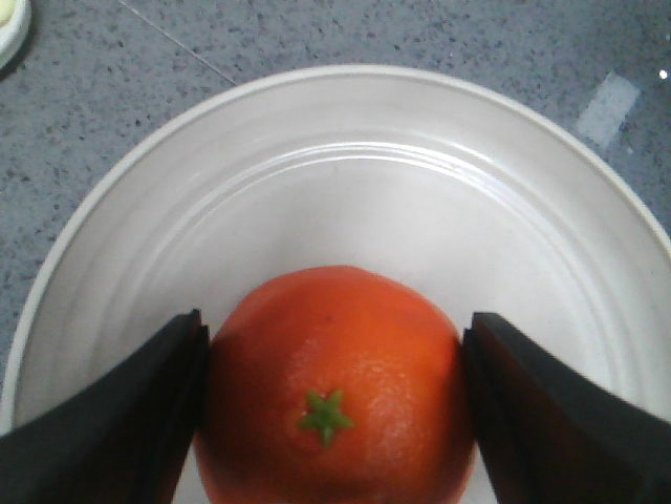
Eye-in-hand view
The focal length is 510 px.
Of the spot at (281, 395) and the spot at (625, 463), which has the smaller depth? spot at (625, 463)
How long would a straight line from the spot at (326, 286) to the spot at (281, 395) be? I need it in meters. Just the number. 0.026
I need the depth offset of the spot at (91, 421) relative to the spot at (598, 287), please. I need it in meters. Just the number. -0.101
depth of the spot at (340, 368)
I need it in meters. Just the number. 0.100
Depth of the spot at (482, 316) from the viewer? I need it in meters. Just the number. 0.111
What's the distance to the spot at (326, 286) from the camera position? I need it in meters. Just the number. 0.115
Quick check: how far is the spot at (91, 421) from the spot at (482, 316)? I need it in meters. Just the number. 0.076
